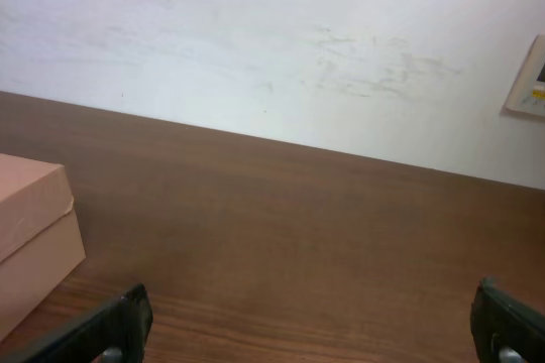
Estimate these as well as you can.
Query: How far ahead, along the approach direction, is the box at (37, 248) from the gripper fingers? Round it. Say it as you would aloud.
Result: thirteen centimetres
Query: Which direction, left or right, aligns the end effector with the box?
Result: left
